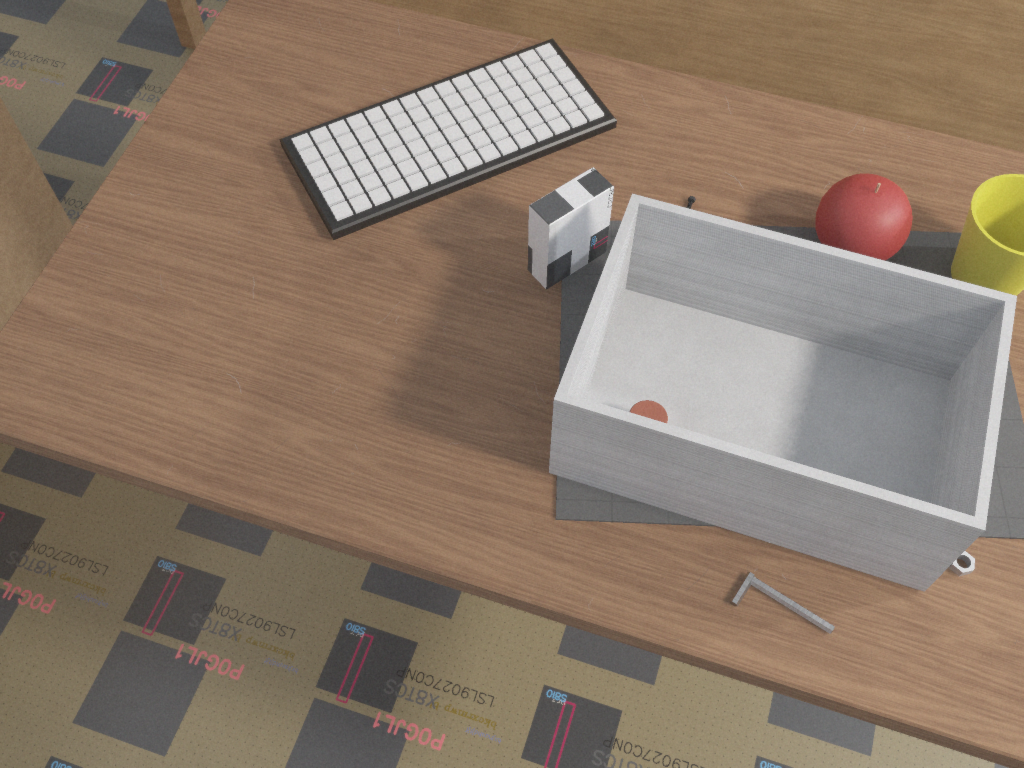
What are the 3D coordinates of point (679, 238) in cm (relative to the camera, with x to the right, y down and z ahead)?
(13.6, -11.8, 86.1)

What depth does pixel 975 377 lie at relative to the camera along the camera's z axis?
814mm

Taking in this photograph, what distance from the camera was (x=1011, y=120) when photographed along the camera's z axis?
4.089ft

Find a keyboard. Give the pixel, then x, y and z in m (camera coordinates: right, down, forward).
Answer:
(444, 137), at (-0.065, -0.237, 1.023)

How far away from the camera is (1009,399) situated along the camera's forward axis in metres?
0.890

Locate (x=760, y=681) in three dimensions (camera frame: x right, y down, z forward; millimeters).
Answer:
(184, 220, 785)

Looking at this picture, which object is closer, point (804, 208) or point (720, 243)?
point (720, 243)

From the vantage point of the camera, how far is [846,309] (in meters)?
0.864

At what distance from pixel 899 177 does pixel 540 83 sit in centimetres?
35.9

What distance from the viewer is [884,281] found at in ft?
2.695

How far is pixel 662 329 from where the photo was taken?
0.922 meters

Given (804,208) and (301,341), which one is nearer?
(301,341)

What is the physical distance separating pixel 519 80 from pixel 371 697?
85.6 centimetres

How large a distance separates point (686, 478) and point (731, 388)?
13.8 cm

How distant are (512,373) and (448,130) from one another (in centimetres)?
27.1

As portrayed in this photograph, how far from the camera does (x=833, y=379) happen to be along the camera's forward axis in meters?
0.896

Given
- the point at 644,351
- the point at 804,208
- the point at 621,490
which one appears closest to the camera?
the point at 621,490

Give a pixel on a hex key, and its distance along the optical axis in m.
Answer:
[779,598], 0.799 m

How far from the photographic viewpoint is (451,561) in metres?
0.820
